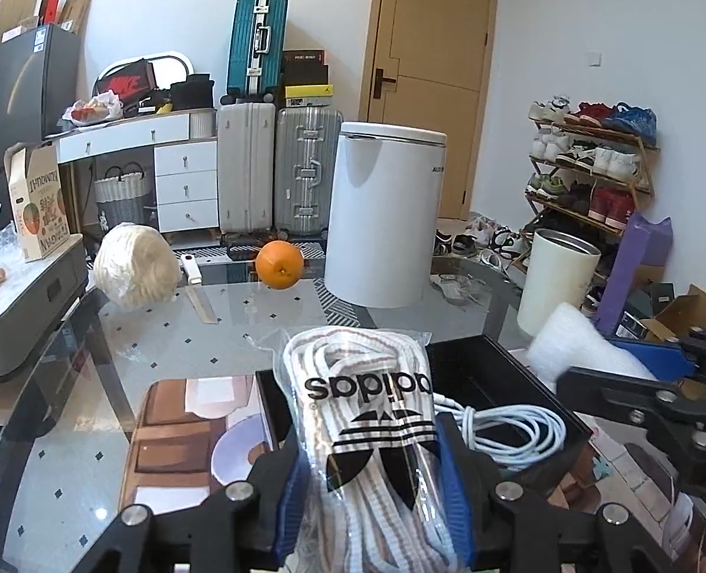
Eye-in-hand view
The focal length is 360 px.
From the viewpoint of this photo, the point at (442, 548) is 3 in away.
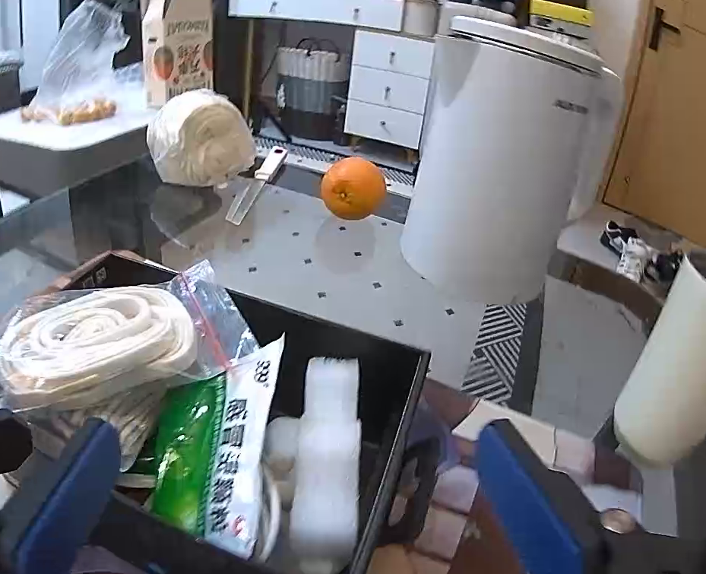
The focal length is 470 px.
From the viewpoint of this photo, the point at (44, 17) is 87 in away.
